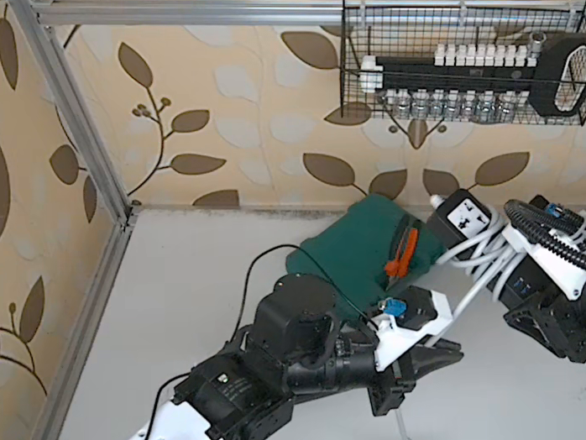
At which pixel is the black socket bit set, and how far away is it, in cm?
(554, 75), 85.5 cm
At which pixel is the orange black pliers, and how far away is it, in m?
(396, 270), 1.069 m
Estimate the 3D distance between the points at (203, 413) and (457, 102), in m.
0.586
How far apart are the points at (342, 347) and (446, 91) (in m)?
0.451
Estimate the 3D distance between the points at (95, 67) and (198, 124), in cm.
18.7
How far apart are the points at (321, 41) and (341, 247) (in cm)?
34.6
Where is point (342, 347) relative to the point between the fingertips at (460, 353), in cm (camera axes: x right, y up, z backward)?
-12.2, 1.5, 6.6
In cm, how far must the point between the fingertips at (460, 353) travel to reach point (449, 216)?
14.8
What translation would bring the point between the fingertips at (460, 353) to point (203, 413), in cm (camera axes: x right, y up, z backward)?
-23.2, -3.0, 14.6
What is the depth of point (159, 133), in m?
1.137
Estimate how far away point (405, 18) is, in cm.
93.5
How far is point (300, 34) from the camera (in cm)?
98.1
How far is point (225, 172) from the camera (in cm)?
120.1
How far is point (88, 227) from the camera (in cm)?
117.0
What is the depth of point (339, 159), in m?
1.182
